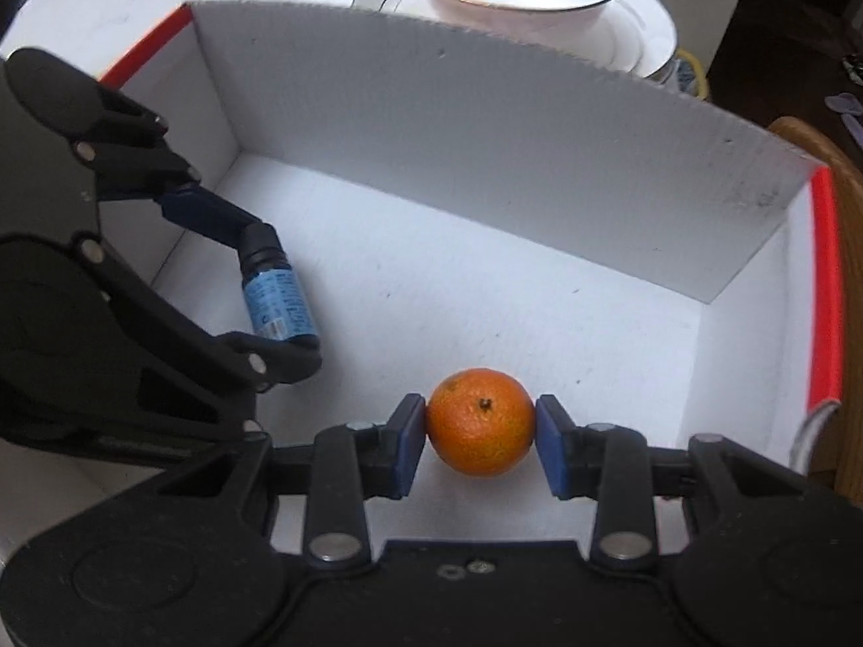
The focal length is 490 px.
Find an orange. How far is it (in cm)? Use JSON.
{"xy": [481, 421], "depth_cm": 13.6}
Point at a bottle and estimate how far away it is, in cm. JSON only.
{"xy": [274, 294], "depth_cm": 17.9}
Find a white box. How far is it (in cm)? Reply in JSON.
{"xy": [493, 155], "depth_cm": 20.1}
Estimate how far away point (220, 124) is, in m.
0.233
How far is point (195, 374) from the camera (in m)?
0.119
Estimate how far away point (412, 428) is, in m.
0.119
